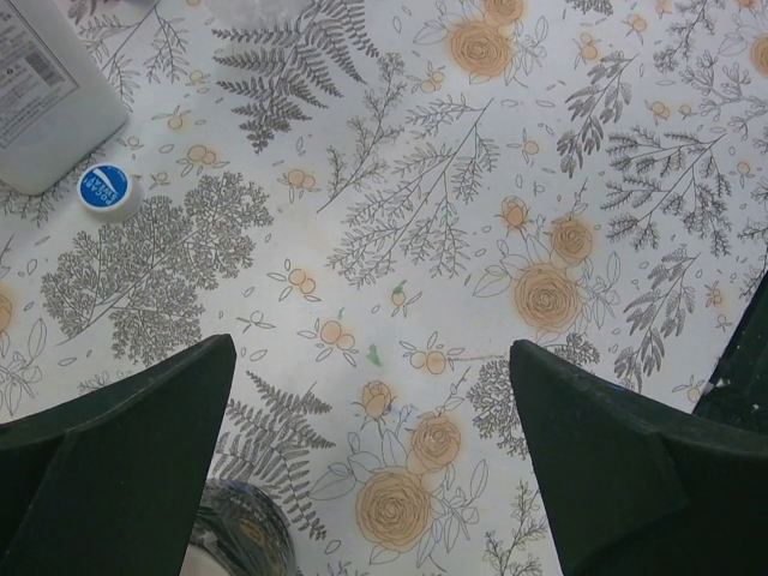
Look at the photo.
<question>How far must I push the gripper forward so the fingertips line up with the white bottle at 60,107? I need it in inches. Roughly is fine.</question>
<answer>about 5 inches</answer>
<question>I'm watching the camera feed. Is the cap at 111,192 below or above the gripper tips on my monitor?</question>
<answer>above</answer>
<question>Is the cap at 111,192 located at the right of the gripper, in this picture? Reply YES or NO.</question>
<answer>NO</answer>
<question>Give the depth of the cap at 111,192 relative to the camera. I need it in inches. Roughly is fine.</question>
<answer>about 10 inches</answer>
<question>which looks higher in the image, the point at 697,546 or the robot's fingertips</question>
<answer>the robot's fingertips</answer>
